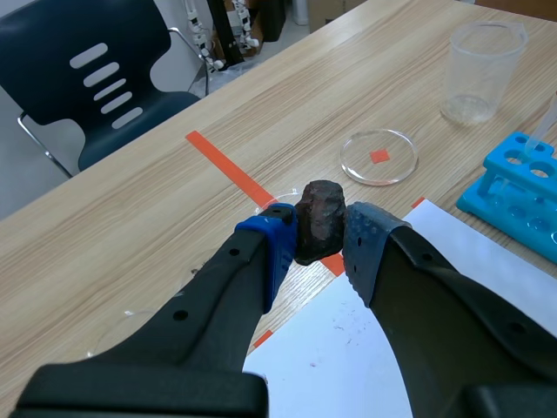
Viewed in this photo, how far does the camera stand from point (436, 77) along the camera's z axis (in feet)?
1.596

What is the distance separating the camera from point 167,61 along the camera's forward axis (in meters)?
1.505

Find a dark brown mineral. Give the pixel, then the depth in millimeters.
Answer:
(319,220), 149 millimeters

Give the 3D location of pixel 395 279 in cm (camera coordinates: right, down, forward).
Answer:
(3.7, 2.0, 11.0)

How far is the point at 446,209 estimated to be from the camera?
35.6cm

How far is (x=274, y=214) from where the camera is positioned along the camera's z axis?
13.4 centimetres

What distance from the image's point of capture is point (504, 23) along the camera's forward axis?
0.380 m

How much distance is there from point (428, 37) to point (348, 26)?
0.142m

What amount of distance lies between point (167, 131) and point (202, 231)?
20.7cm

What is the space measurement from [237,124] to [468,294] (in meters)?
0.454

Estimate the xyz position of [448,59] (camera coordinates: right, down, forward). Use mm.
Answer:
(191, -178, 388)

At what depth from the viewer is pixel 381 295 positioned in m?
0.121

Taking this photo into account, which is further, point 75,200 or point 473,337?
point 75,200

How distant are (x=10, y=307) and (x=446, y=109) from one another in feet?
1.843

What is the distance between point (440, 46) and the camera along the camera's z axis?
1.735ft

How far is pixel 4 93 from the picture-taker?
0.909 meters

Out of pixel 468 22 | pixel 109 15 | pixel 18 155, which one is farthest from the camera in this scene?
pixel 18 155

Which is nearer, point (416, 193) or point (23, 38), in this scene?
point (416, 193)
